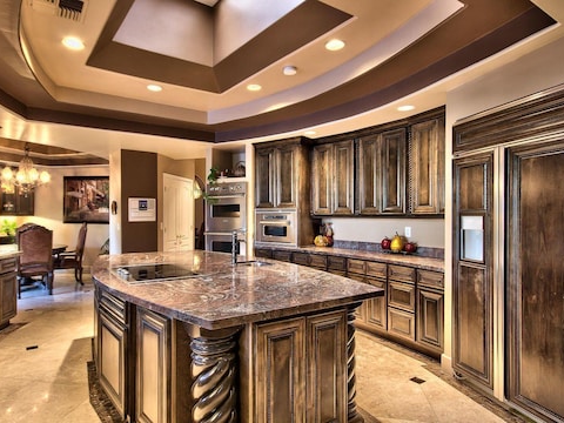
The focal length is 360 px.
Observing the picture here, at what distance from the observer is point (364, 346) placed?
12.0ft

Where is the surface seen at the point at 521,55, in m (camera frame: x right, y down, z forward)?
(1.52, -0.99, 2.39)

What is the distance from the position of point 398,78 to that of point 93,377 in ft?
11.7

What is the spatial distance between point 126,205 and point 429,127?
445 centimetres

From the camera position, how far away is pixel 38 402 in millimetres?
2397

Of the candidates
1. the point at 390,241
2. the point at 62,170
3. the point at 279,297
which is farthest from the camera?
the point at 62,170

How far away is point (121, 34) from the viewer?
2.83m

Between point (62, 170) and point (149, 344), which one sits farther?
point (62, 170)

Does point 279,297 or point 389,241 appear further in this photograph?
point 389,241

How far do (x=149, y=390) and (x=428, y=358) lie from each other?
2563 mm

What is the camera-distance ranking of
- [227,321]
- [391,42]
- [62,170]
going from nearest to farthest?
[227,321] < [391,42] < [62,170]

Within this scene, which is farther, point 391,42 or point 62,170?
point 62,170

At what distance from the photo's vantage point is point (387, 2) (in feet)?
7.66

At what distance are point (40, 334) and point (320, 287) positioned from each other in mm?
3436

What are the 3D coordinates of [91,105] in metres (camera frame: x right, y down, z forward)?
(-2.10, -1.16, 3.79)

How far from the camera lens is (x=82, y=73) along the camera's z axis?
3293 mm

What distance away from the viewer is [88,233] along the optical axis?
759cm

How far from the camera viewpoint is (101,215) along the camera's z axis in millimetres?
7559

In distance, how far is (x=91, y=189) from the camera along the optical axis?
756 centimetres

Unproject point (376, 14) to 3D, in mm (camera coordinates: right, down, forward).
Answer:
(627, -1317, 2441)

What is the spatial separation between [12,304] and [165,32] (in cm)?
351

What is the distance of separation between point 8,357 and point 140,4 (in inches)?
131

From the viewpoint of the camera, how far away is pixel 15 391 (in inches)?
99.5
